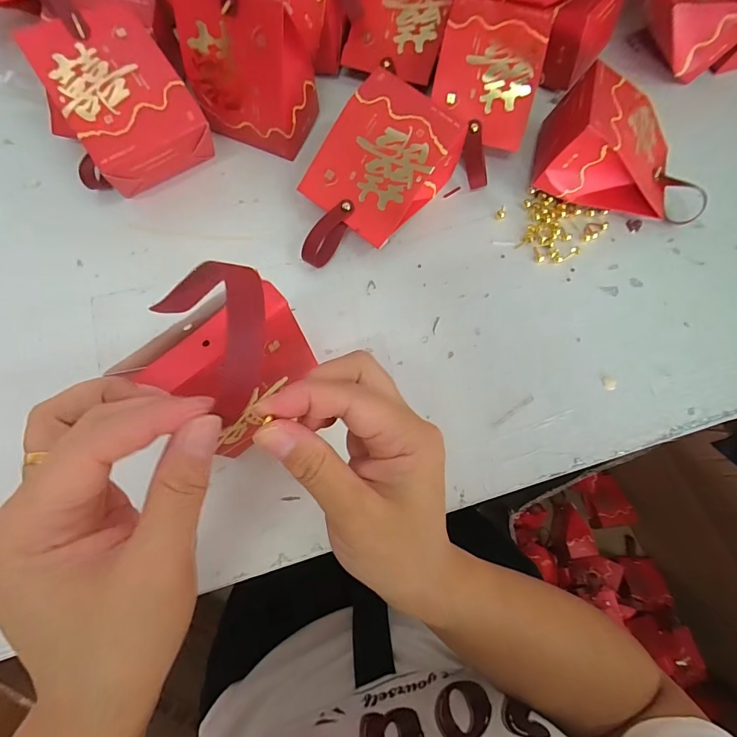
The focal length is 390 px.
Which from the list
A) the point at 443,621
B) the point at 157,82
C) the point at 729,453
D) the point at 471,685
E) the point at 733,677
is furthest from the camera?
the point at 733,677

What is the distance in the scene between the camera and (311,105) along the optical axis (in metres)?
0.344

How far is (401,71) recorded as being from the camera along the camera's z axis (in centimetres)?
36.2

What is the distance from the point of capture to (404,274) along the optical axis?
0.327 meters

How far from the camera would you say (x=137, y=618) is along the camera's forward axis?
0.407ft

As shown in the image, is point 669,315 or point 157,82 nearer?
point 157,82

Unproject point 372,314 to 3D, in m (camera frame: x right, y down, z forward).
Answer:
(0.003, -0.044, 0.316)

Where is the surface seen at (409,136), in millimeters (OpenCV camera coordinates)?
(31, -176, 297)

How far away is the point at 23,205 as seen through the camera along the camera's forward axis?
33.3cm

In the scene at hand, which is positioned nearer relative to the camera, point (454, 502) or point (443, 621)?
point (443, 621)

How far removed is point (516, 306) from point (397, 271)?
102mm

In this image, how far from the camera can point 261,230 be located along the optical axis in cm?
33.8

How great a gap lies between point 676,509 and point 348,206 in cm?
91.3

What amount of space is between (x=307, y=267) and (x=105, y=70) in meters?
0.198

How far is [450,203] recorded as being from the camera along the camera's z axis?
0.348 metres

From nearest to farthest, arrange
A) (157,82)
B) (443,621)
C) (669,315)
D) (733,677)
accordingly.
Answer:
(443,621) < (157,82) < (669,315) < (733,677)

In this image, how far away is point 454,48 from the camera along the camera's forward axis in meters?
0.327

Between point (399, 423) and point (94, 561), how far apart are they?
113mm

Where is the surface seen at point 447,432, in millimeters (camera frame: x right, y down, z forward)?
(59, 47, 291)

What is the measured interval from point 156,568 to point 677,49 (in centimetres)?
59.0

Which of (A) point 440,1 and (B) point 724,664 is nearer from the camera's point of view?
(A) point 440,1

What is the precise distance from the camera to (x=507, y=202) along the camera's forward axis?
1.144 ft

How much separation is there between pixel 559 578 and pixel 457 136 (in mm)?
887
